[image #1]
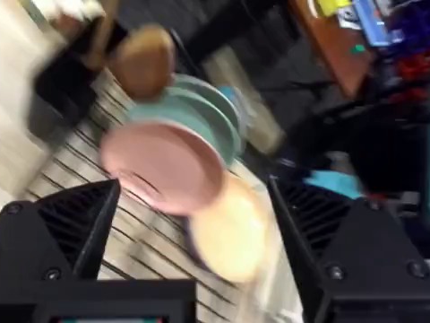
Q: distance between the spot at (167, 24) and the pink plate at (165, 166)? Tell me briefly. Just about 1.66 metres.
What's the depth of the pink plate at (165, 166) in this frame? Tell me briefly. 0.46 metres, roughly.
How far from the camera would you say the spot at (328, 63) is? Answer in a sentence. It's about 1.39 metres away.
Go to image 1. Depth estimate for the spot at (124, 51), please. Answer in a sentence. That's 0.31 metres.
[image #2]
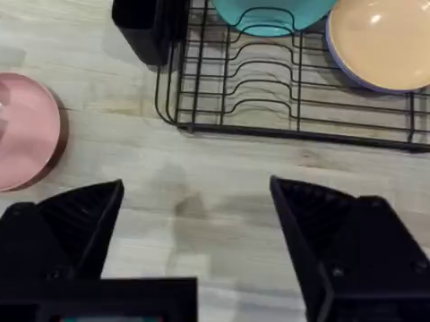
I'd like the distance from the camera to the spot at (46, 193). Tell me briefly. Somewhere near 0.46 metres.
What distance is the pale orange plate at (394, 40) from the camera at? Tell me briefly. Estimated at 0.48 metres.
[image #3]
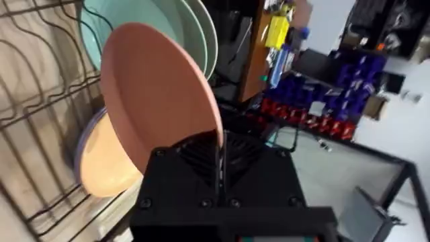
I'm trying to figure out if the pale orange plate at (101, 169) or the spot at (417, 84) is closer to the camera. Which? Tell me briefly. Closer: the pale orange plate at (101, 169)
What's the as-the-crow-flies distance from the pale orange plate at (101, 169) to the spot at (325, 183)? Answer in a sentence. It comes to 2.48 metres.
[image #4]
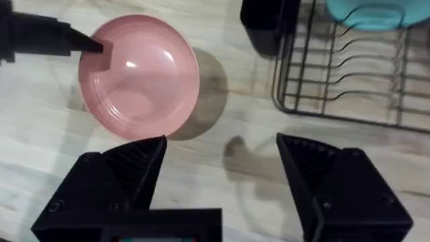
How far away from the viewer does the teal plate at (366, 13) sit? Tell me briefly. Roughly 0.40 metres from the viewpoint.
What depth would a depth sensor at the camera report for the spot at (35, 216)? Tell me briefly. Maybe 0.50 metres.
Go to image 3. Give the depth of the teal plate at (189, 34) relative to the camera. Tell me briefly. Roughly 0.31 metres.
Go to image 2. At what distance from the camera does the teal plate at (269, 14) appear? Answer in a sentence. That's 0.49 metres.
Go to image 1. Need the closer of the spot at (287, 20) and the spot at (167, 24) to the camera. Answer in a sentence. It looks like the spot at (167, 24) is nearer.
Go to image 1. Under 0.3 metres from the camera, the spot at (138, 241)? No.
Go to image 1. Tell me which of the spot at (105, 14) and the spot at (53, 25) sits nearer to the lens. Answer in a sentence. The spot at (105, 14) is nearer.
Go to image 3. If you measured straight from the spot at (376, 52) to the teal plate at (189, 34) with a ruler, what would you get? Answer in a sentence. It comes to 3.48 metres.
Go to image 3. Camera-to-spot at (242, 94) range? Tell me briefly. 1.44 metres or so.
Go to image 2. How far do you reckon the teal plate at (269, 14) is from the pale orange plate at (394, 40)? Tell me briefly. About 0.18 metres, straight-line.
